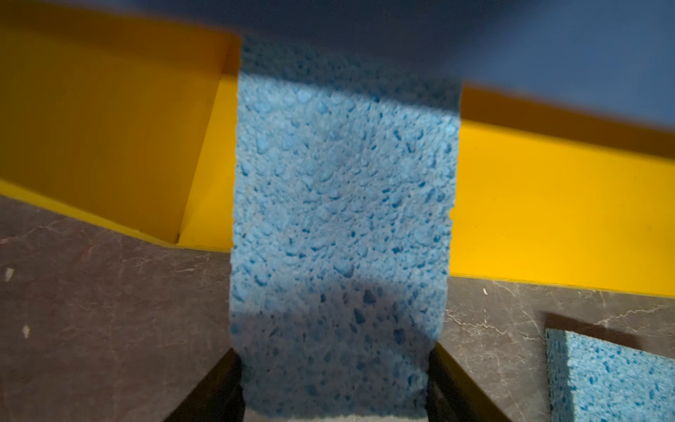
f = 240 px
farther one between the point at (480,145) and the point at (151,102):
point at (480,145)
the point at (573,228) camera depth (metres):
0.162
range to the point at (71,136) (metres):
0.064
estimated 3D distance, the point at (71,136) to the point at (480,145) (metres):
0.204
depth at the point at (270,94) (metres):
0.070
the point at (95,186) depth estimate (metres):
0.073
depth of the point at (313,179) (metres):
0.072
